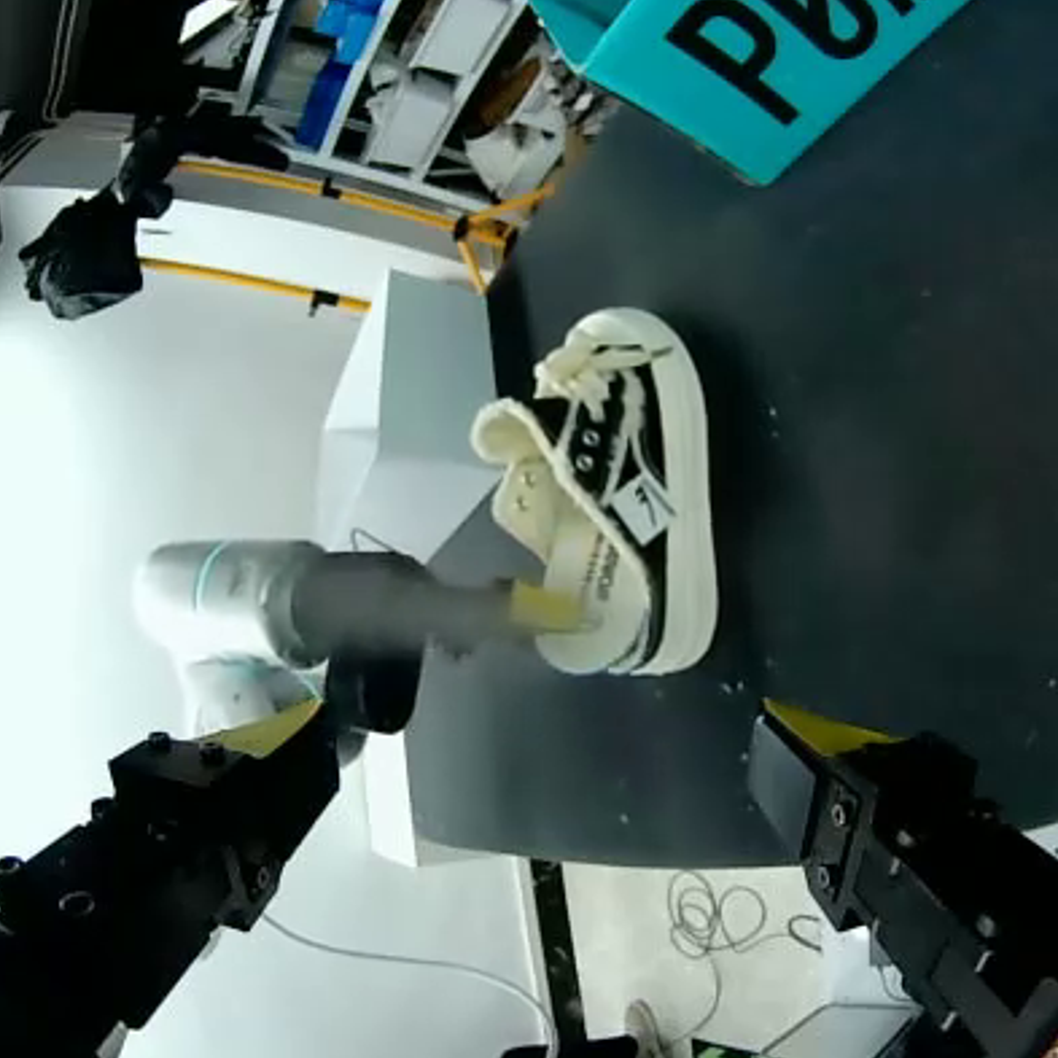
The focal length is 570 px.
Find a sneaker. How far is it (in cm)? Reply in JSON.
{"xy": [607, 483], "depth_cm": 32.0}
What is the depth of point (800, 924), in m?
0.87
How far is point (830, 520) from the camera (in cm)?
26.8
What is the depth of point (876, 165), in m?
0.24
